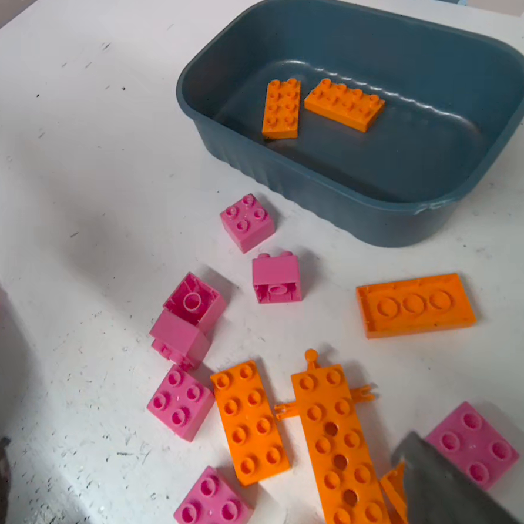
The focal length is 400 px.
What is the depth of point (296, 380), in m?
0.243
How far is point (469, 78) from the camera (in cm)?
30.4
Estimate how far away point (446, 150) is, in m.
0.319
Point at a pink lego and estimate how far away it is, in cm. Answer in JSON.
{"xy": [215, 512], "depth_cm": 21.9}
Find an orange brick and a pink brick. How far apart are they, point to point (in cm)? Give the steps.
Orange brick: at (418, 304), depth ≈ 25.8 cm
Pink brick: at (183, 402), depth ≈ 25.3 cm
Offset across the image ≈ 16.3 cm
Depth offset = 25.8 - 25.3 = 0.5 cm
Distance = √(offset across the image² + depth offset²) = √(16.3² + 0.5²) = 16.3 cm
